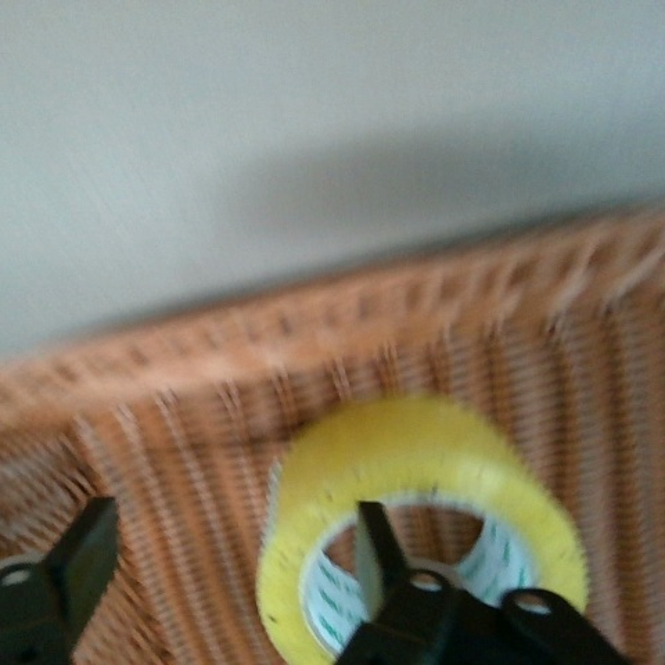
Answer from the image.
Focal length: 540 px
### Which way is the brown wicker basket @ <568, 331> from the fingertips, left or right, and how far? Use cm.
right: 12.6 centimeters

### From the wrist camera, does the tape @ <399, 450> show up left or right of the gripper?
right

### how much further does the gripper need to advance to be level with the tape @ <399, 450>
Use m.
0.014 meters

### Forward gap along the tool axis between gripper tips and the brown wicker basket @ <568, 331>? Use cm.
4.9 centimeters

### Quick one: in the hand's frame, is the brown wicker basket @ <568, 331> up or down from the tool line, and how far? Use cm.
up: 6.1 centimeters

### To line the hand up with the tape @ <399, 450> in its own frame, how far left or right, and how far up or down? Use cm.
right: 5.3 centimeters; up: 2.4 centimeters

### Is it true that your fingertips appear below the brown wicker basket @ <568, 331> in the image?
yes

